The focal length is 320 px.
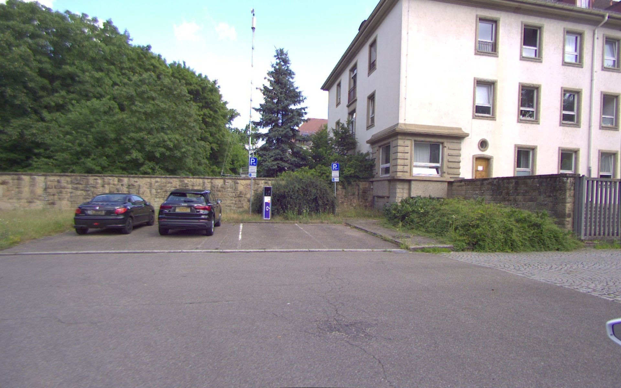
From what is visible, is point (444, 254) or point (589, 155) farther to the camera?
point (589, 155)

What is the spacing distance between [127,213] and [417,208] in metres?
11.2

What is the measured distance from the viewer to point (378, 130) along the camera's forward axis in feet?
63.9

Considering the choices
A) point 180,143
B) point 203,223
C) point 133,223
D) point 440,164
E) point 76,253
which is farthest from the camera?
point 180,143

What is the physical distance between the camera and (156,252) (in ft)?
26.4

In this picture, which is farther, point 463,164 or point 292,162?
point 292,162

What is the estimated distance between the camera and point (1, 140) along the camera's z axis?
93.7 ft

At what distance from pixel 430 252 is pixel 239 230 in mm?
6924

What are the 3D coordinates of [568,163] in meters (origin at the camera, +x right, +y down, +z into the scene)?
(15.91, -1.99, 19.82)

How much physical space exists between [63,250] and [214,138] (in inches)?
1585

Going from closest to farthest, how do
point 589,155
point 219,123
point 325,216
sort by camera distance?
point 325,216 < point 589,155 < point 219,123

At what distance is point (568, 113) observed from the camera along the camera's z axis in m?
21.4

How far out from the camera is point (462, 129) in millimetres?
18137

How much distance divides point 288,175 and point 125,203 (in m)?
8.02

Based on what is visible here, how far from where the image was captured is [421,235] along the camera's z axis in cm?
1132

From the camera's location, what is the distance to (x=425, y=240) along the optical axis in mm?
10219

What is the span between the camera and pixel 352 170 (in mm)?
20561

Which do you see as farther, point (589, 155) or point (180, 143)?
point (180, 143)

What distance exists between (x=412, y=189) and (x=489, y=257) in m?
9.27

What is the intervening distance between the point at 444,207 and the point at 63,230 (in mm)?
13992

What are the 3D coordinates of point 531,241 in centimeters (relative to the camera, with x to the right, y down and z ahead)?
(724, 143, 1053)

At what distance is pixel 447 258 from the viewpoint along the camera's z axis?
7877 mm

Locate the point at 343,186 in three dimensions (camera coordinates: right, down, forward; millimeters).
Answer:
(1967, -591, 20132)
